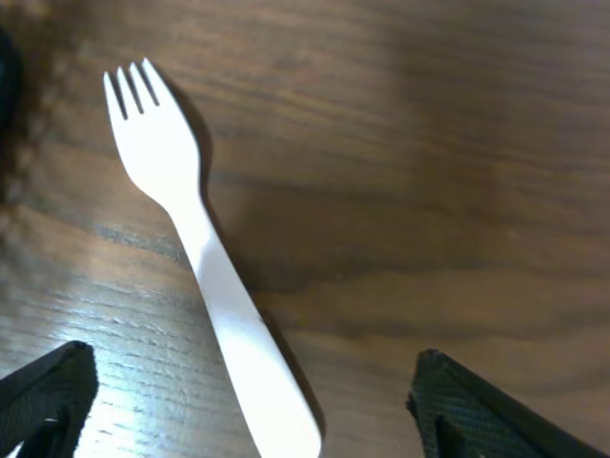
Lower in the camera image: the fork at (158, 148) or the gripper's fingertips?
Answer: The gripper's fingertips
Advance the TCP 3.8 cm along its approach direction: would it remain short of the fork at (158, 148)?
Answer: Yes
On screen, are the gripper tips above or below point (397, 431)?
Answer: Above
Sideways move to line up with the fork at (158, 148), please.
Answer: Left: 0.03 m
